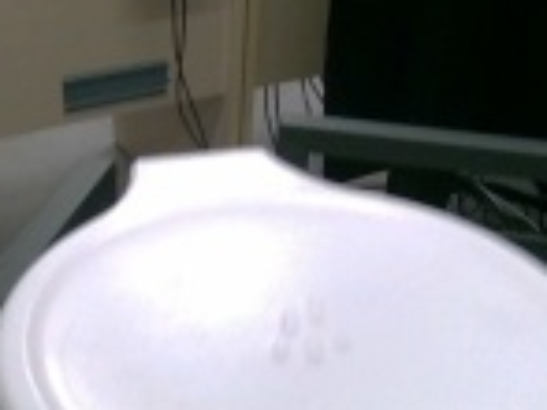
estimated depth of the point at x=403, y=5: 1342 mm.
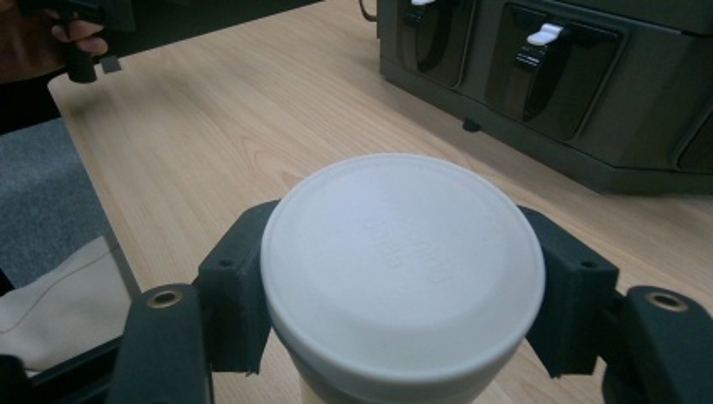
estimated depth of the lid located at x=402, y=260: 75 mm.
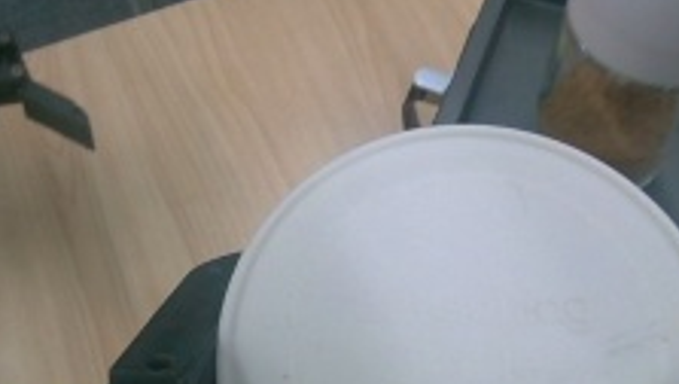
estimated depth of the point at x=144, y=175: 531 mm.
